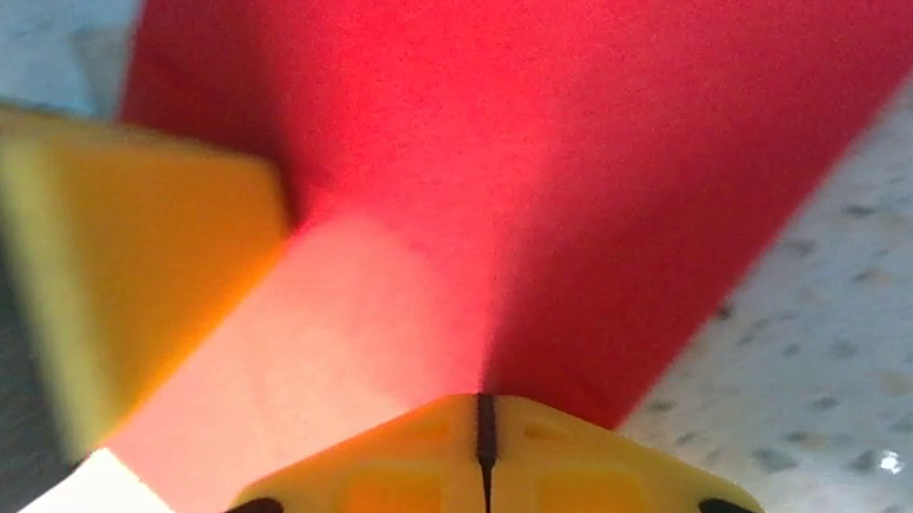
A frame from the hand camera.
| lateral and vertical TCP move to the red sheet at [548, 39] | 0.3in right, 2.1in up |
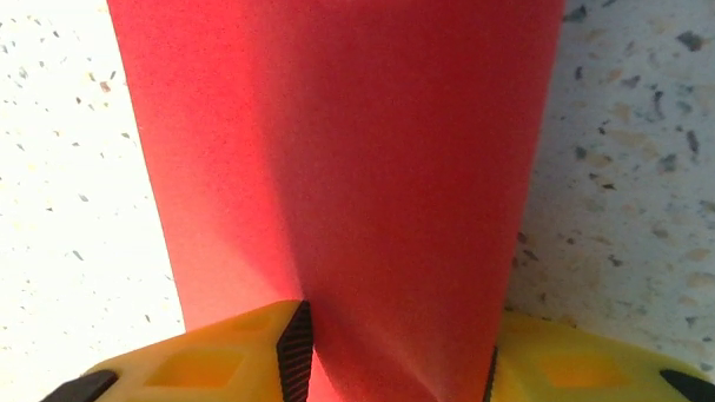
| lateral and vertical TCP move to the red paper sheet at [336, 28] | 0.3in left, 2.3in up |
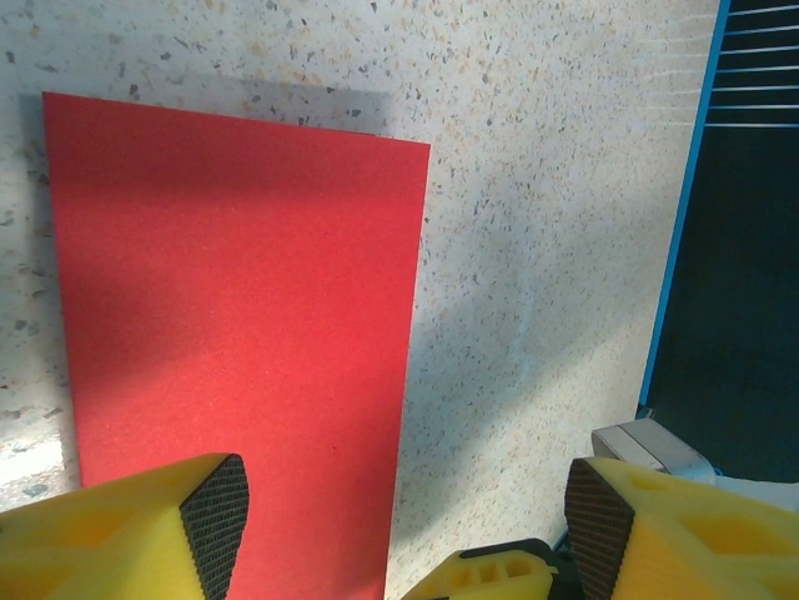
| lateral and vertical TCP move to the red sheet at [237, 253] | 1.6in left, 1.2in up |
